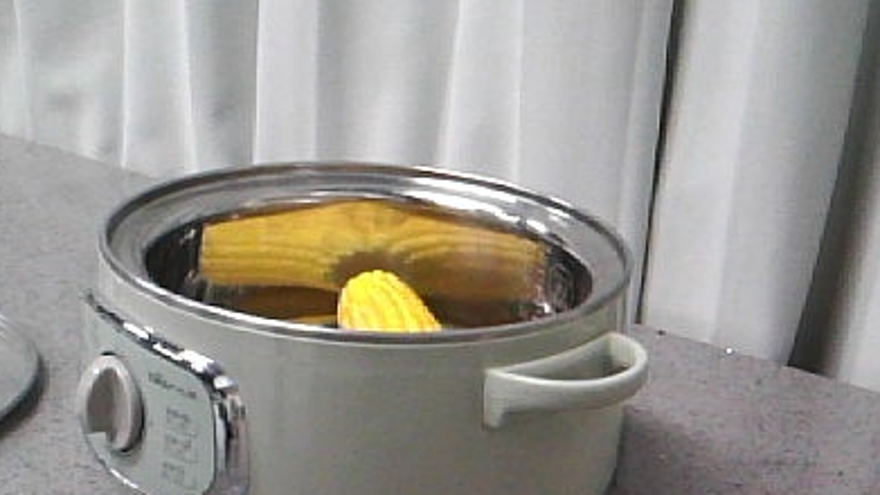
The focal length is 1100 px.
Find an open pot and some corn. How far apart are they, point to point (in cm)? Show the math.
Open pot: at (358, 417), depth ≈ 41.4 cm
Corn: at (390, 298), depth ≈ 53.2 cm
Gap across the image ≈ 5.5 cm
Depth gap = 53.2 − 41.4 = 11.8 cm
Distance = √(gap across the image² + depth gap²) = √(5.5² + 11.8²) = 13.0 cm
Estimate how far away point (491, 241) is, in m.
0.594
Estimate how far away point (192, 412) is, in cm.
42.1
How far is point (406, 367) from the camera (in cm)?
40.8
